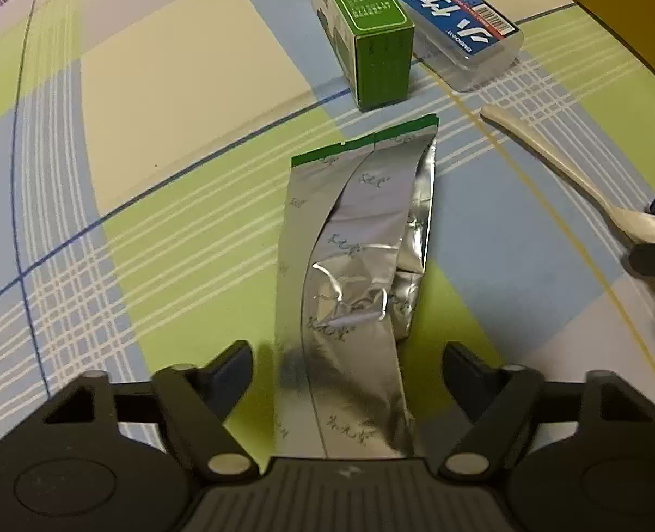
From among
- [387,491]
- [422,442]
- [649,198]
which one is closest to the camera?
[387,491]

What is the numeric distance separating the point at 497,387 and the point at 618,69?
26.9cm

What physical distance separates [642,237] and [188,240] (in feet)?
0.78

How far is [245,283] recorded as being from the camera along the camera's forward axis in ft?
0.64

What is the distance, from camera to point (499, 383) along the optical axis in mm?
97

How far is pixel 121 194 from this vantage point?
21.7 cm

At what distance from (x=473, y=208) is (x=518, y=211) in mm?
24

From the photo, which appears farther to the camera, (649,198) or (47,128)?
(47,128)

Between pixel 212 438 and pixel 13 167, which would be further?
pixel 13 167

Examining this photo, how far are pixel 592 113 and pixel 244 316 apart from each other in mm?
240

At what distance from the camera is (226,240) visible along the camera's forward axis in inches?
7.95

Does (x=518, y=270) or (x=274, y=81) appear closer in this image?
(x=518, y=270)

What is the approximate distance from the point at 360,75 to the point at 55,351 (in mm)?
226

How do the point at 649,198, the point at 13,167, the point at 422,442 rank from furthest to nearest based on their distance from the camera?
the point at 13,167, the point at 649,198, the point at 422,442

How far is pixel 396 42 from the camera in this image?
17.4 centimetres

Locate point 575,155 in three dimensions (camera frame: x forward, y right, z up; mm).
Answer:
(198, 143, 63)

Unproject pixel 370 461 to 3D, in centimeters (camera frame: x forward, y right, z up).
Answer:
(6.3, 0.7, -3.3)

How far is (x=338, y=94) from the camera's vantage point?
0.22 meters

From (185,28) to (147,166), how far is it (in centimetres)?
12.5

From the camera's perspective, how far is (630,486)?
4.5 centimetres

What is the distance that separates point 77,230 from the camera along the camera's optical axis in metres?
0.21

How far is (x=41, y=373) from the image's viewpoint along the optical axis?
7.43 inches

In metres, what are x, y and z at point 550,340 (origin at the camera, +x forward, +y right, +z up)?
(0.170, 0.105, -0.036)
